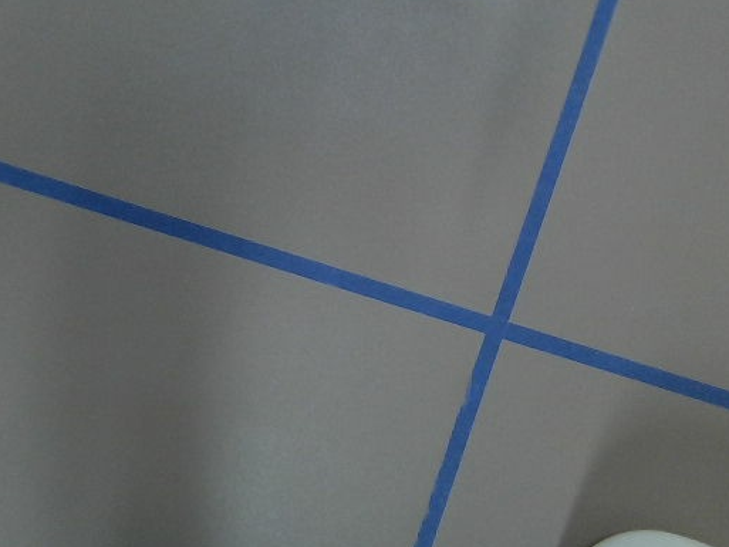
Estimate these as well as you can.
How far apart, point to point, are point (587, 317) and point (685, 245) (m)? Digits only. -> 0.07
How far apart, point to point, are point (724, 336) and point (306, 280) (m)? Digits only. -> 0.24
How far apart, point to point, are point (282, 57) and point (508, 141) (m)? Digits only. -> 0.13
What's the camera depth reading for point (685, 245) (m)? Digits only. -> 0.37
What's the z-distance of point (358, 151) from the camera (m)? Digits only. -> 0.35
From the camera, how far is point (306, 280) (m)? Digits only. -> 0.35
